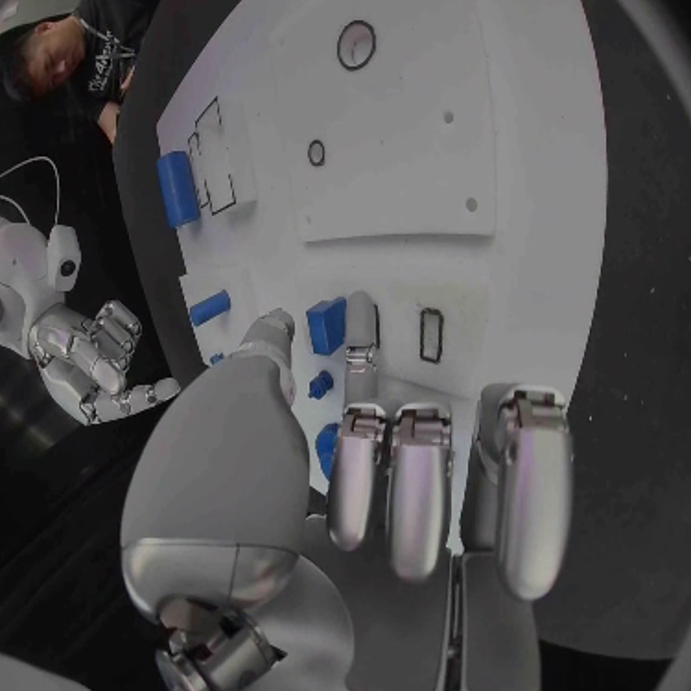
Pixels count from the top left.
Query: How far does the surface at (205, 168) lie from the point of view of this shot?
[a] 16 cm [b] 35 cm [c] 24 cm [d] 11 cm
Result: a
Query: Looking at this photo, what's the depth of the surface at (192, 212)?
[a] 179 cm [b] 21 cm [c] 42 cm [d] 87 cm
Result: b
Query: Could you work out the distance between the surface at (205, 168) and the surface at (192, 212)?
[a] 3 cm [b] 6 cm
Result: b
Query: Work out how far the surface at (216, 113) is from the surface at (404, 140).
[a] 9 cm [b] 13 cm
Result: b
